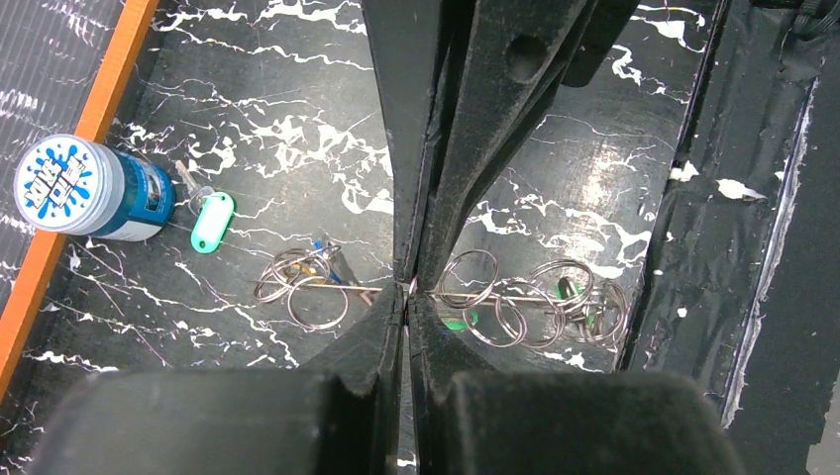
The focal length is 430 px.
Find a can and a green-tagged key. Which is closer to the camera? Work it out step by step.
Can: pixel (91, 192), depth: about 26.7 cm
Green-tagged key: pixel (217, 208), depth: about 32.5 cm
Depths: 26.7 < 32.5
Answer: can
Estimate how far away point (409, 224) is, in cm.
12.2
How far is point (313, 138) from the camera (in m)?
0.326
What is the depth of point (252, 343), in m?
0.317
